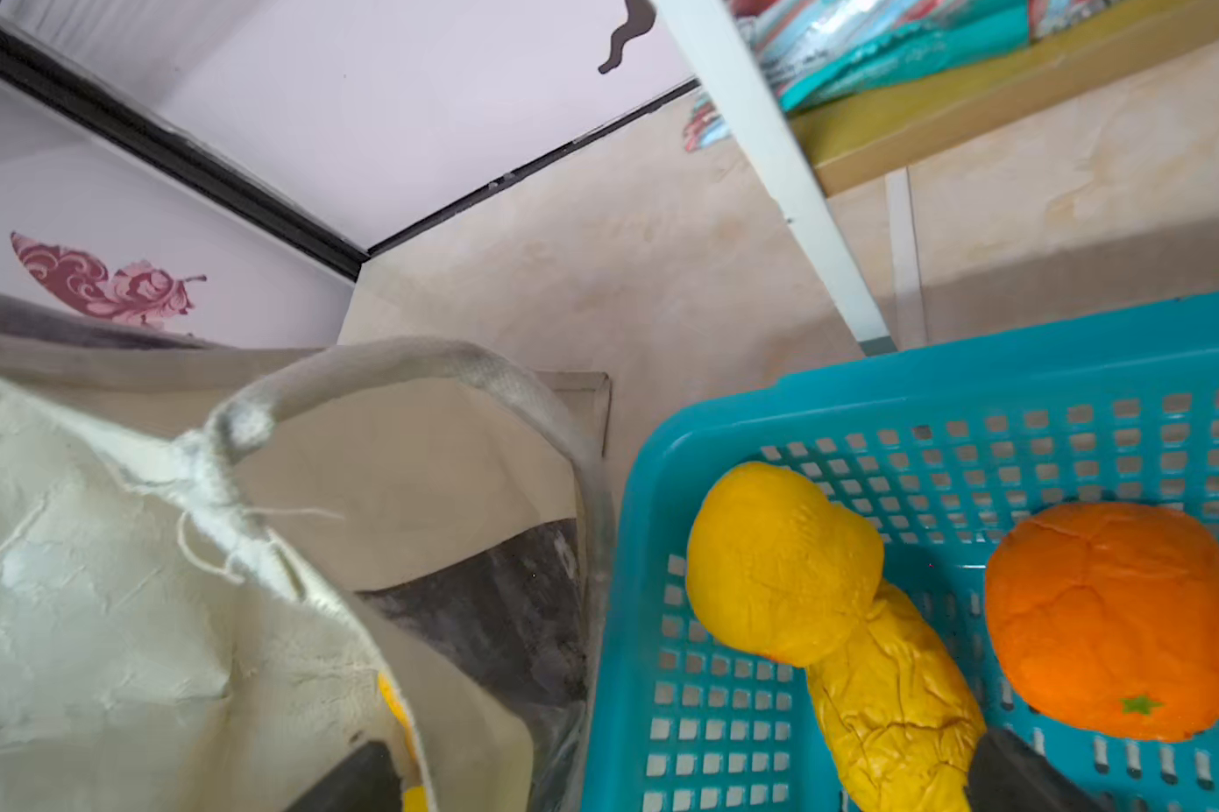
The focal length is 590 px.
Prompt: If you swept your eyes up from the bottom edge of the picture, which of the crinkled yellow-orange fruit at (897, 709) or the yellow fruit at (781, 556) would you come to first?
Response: the crinkled yellow-orange fruit

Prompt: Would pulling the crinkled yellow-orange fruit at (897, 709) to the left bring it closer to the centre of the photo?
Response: yes

